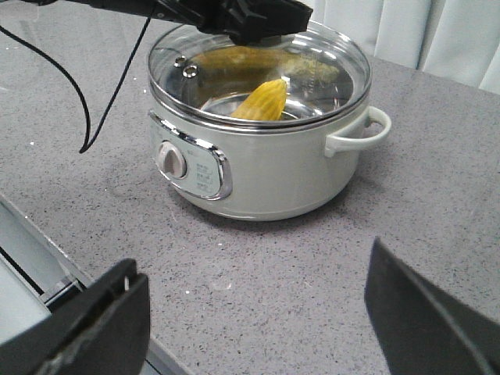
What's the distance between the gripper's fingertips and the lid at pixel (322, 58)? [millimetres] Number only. 397
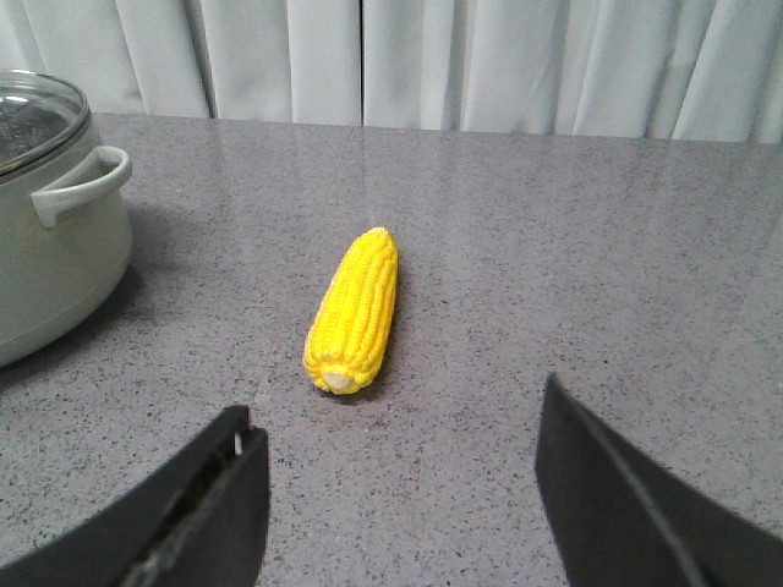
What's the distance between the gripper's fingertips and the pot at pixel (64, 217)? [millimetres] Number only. 344
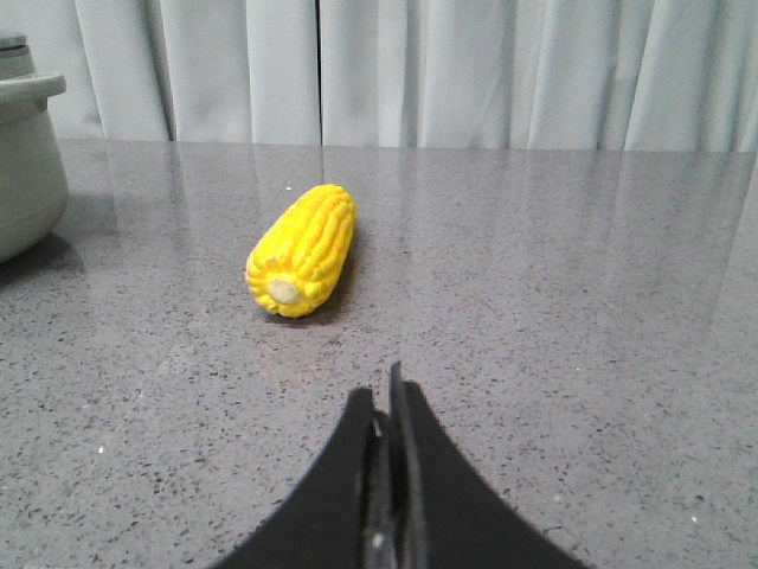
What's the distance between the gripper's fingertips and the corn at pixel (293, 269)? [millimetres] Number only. 209
